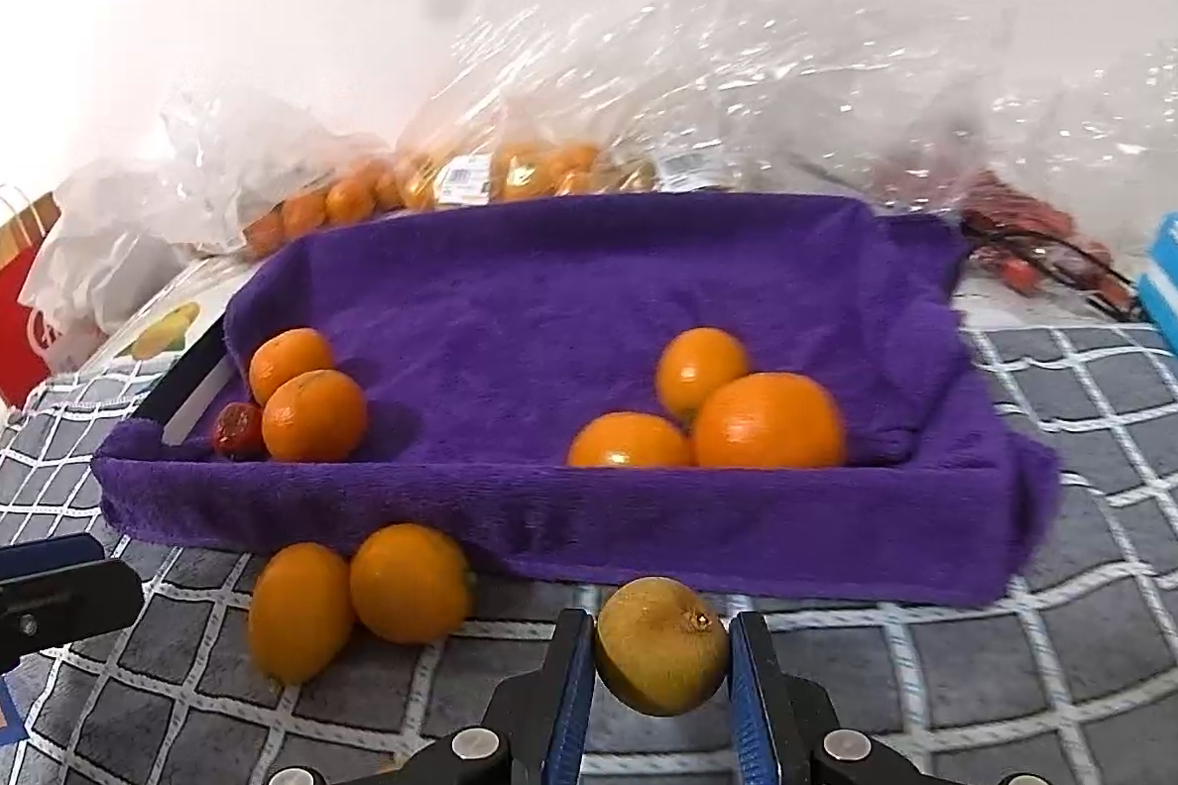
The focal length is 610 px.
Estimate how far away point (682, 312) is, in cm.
26.2
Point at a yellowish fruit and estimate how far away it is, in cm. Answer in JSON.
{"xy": [662, 641], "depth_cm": 10.5}
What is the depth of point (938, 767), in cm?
12.1
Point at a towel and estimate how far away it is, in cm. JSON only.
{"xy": [487, 328], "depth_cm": 26.4}
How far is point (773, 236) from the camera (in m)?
0.288
